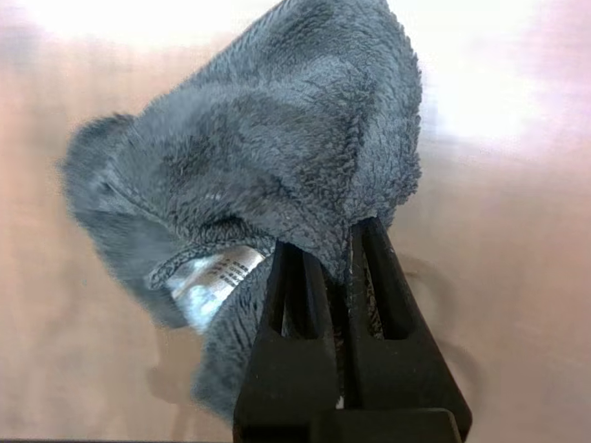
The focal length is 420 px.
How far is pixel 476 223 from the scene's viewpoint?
135mm

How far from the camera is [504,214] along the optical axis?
0.13 meters

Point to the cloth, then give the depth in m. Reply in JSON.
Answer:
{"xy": [268, 151], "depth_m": 0.111}

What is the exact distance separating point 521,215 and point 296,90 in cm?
8.2

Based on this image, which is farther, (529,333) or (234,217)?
(529,333)

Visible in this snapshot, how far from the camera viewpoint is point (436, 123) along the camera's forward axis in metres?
0.13

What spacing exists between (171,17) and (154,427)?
159 millimetres

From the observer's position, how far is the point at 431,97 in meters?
0.12

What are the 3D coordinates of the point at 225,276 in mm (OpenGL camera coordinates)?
(-21, -16, -124)

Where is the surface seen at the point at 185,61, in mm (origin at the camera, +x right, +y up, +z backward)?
(-35, 50, -130)

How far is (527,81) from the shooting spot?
121 mm

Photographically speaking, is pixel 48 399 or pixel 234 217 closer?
pixel 234 217

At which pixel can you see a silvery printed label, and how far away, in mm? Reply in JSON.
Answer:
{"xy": [212, 281], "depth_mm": 125}

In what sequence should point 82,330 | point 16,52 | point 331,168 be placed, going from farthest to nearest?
point 82,330 > point 16,52 > point 331,168

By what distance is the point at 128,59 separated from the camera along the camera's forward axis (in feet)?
0.43

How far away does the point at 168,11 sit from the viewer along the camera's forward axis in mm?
126

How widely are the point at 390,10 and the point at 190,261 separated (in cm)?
9.3

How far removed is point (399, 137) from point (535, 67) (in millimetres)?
48

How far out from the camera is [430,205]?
13.5 centimetres
